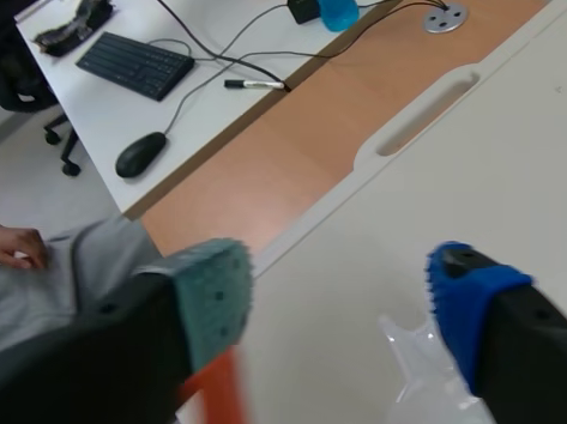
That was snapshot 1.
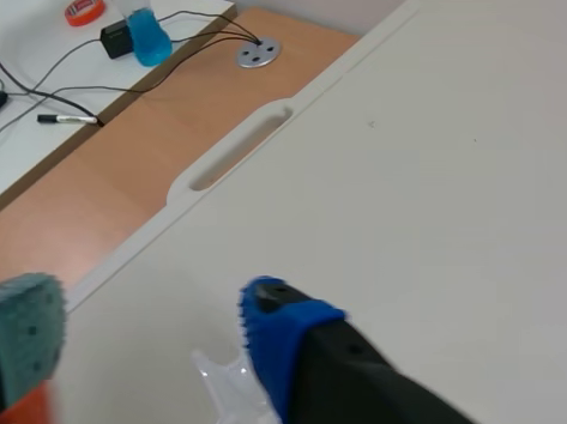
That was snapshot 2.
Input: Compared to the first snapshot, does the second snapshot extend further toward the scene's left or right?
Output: right
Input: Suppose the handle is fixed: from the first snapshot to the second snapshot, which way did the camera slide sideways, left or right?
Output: right
